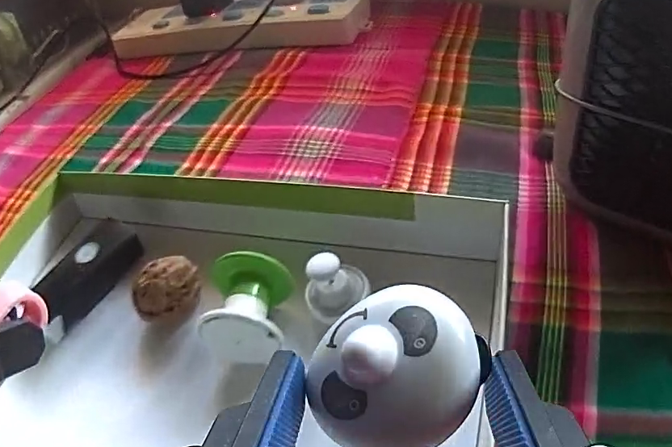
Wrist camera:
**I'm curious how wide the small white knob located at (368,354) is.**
1.3 cm.

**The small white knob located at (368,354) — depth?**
10.7 cm.

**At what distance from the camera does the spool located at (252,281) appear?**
18.2 cm.

